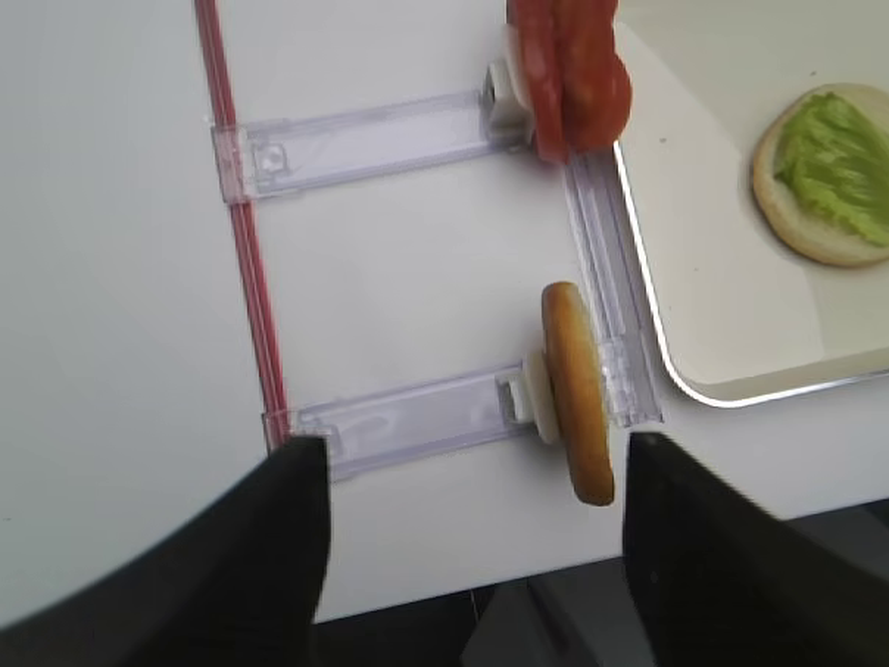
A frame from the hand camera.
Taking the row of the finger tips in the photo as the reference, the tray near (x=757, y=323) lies above it.
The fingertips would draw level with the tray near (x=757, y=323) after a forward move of 9.0 inches.
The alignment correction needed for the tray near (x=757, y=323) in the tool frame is 5.6 inches to the right and 2.5 inches down.
